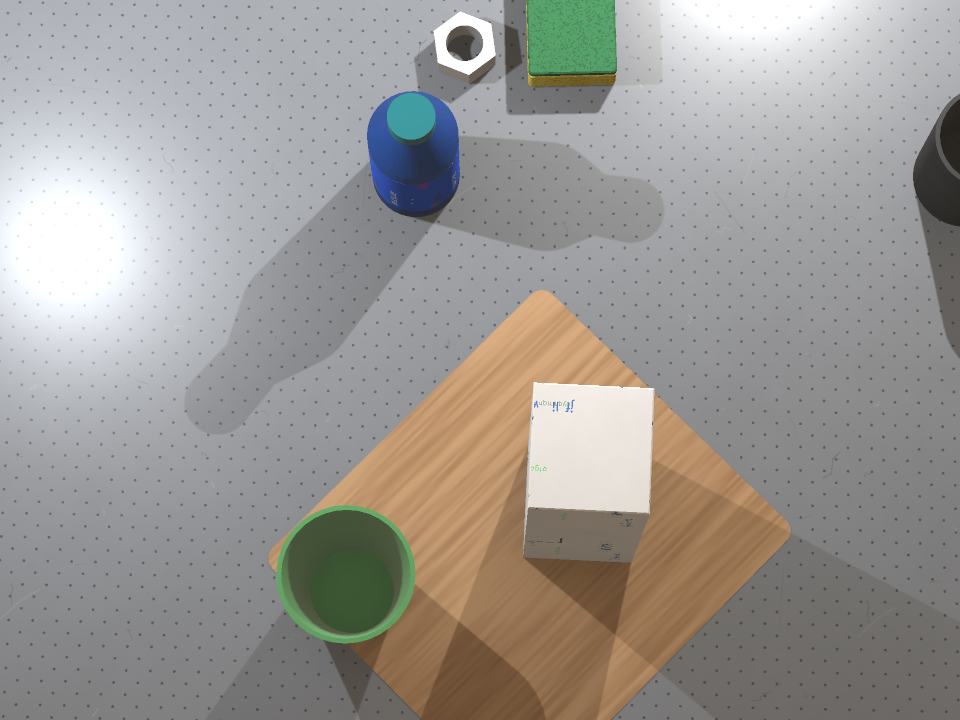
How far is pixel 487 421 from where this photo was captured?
182.8 cm

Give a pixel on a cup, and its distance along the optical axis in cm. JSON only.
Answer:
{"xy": [345, 574], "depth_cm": 180.3}

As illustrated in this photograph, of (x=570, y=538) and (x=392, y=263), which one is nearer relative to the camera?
(x=570, y=538)

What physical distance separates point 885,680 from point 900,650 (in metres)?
0.02

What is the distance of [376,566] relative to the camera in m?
1.80

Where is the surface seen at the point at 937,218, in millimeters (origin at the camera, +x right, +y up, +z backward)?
(302, 93, -1855)

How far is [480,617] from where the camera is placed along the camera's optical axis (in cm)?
180.2

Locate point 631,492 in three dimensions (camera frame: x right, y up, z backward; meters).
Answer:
(0.087, -0.076, -1.610)

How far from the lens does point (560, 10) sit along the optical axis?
185.5 cm

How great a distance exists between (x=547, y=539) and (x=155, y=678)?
0.27 meters

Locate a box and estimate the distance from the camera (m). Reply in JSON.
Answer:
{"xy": [588, 472], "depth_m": 1.612}

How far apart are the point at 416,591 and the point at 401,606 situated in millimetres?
92

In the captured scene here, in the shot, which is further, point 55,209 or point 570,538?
point 55,209

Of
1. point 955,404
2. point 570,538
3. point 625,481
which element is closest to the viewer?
point 625,481

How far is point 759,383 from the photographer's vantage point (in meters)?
1.83

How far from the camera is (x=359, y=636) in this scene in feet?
5.63

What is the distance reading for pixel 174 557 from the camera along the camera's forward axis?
1.81 m

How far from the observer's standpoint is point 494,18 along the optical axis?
6.184 feet

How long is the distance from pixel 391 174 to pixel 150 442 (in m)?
0.24
